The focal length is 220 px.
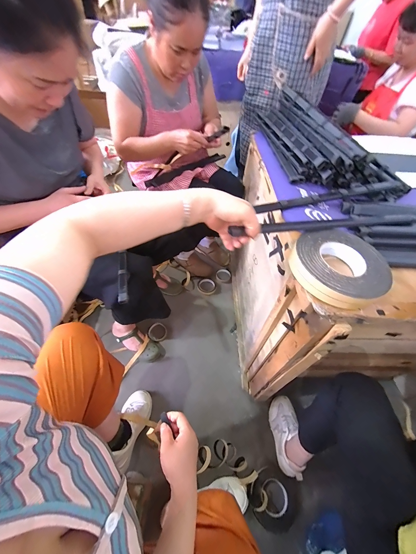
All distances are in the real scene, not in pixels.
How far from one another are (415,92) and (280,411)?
5.146ft

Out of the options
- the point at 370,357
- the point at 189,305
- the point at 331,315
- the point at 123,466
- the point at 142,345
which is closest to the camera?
the point at 331,315

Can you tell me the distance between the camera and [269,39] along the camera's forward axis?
2.594 ft

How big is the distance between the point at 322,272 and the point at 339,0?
90.6 centimetres

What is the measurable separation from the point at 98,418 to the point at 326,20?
4.465 ft

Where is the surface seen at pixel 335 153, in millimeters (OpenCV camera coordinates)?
(307, -298, 532)

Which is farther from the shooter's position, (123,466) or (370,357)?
(370,357)

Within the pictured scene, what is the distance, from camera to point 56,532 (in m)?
0.216

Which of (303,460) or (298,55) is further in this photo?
(298,55)

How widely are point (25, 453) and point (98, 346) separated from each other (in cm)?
43.2

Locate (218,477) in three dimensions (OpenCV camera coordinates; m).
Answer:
(0.034, 0.631, 0.695)

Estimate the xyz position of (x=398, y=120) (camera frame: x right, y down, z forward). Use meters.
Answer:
(0.926, -0.760, 1.073)

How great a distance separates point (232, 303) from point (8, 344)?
38.67 inches

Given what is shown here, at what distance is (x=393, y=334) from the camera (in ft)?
1.908

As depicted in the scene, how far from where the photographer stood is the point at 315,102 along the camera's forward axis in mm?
939

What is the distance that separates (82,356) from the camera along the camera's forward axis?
20.80 inches

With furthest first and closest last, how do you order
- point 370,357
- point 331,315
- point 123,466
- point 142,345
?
point 142,345
point 370,357
point 123,466
point 331,315

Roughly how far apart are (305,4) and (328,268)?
0.911 m

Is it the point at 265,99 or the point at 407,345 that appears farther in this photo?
the point at 265,99

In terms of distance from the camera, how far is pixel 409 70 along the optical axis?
105.6 centimetres

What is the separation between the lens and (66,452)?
0.220 meters

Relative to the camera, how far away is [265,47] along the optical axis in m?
0.809

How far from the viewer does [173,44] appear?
65.0 centimetres
